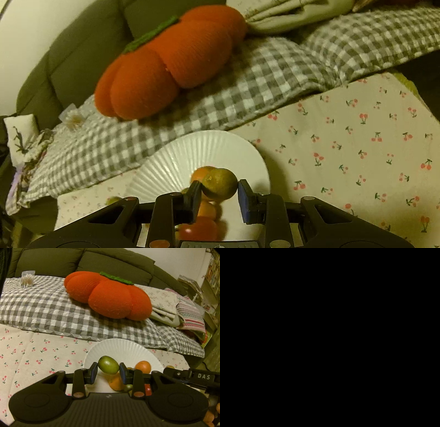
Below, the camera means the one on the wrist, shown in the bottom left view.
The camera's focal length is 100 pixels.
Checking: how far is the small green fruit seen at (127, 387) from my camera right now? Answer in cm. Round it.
about 19 cm

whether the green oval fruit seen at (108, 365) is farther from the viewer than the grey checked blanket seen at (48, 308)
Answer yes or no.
no

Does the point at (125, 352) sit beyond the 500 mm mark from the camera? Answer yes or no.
no

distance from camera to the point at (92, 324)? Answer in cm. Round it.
about 29 cm

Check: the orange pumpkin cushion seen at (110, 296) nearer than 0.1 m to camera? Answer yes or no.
no

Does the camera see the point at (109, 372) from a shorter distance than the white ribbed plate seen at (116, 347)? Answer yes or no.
yes

